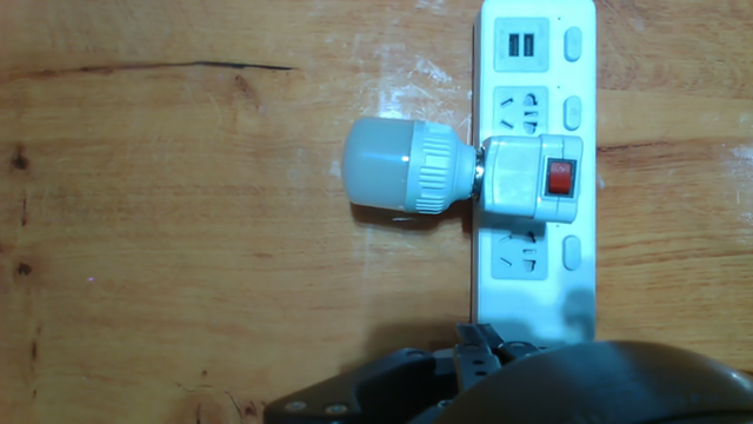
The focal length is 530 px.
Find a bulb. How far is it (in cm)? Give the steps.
Pixel: (406, 166)
Endpoints: (342, 160), (482, 172)
Apparent span = sqrt((482 - 342)^2 + (172 - 160)^2) = 141 px
Physical span: about 7.3 cm
Depth = focal length * physical span / apparent span = 530 * 7.3 / 141 = 27.4 cm
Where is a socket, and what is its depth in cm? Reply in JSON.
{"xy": [531, 53], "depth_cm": 32.4}
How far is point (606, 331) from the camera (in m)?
0.350
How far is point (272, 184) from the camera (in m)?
0.358
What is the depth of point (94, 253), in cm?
36.0
